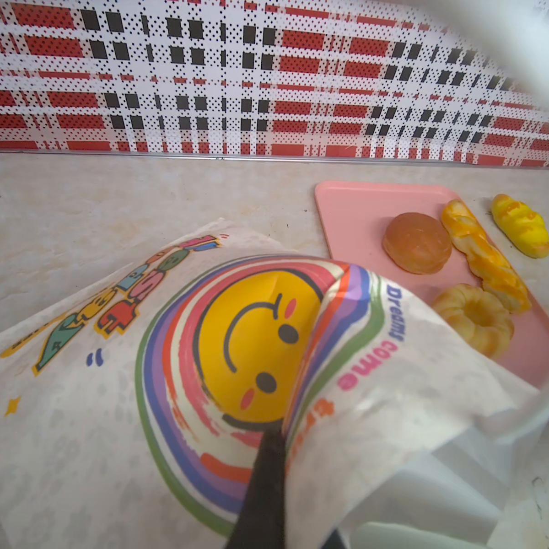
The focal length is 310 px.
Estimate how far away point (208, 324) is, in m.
0.134
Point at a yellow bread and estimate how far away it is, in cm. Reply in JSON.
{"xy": [470, 309], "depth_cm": 35.7}
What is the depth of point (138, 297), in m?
0.171
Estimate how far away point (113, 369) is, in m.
0.143
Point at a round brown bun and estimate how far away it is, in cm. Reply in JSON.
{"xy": [416, 243], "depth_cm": 41.2}
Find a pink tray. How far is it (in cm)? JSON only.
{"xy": [357, 208], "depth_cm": 50.8}
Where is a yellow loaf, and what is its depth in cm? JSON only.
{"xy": [489, 266], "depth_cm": 42.7}
